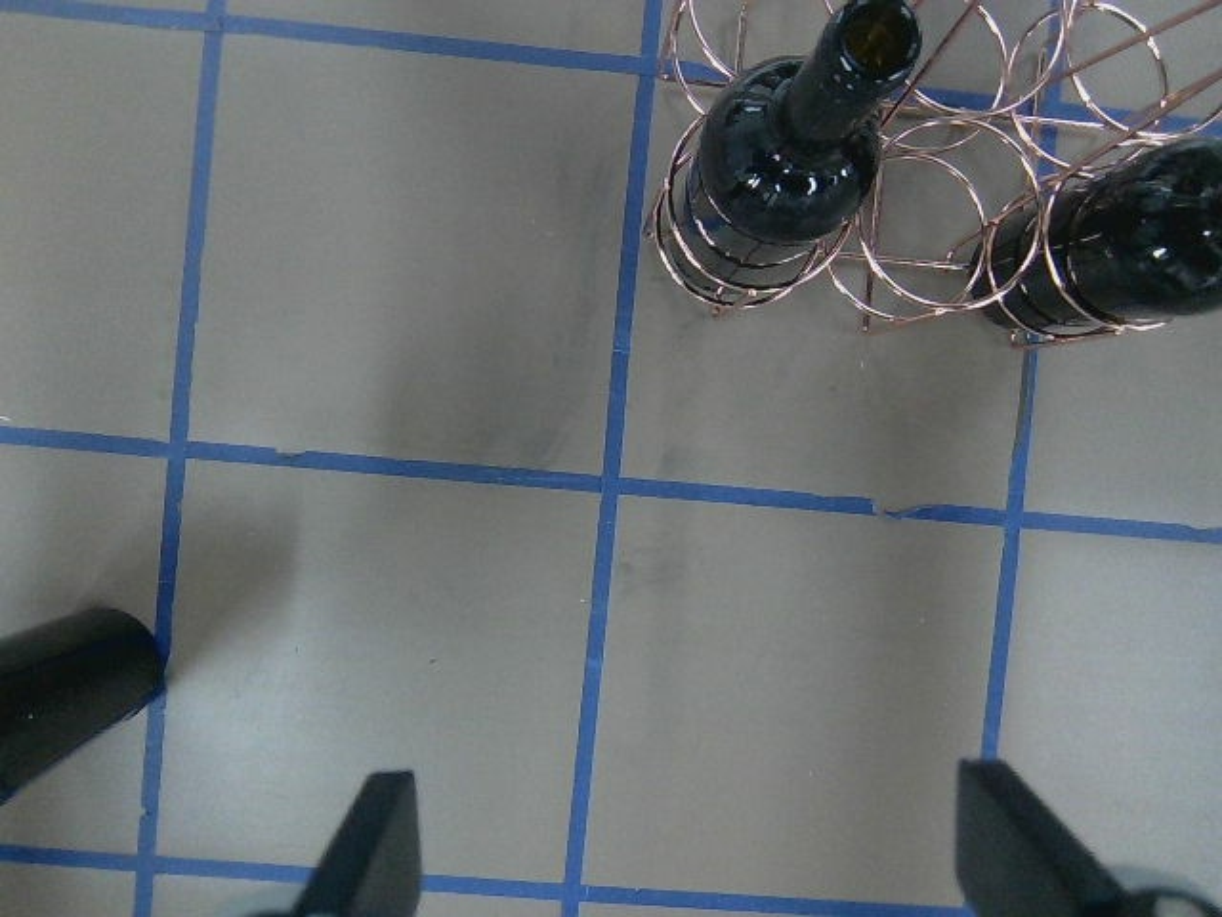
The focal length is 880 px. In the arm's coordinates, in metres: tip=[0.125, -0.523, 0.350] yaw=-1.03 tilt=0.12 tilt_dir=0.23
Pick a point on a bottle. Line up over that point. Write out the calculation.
Bottle: at (787, 153)
Going straight down, the gripper lands at: (616, 574)
Offset right in the image ≈ 0.060 m
Offset up in the image ≈ 0.176 m
Image right, in the arm's axes = (cos(yaw), sin(yaw)) = (cos(-1.03), sin(-1.03)) = (0.515, -0.857)
Image up, in the arm's axes = (-sin(yaw), cos(yaw)) = (0.857, 0.515)
Move = offset right * image right + offset up * image up = 0.060 * (0.515, -0.857) + 0.176 * (0.857, 0.515) = (0.182, 0.039) m
Goal = tip + move = (0.125, -0.523) + (0.182, 0.039) = (0.307, -0.484) m
Length of the move = sqrt(0.182^2 + 0.039^2) = 0.186 m
Already lined up (within 0.02 m)? 0.186 >= 0.02, so no
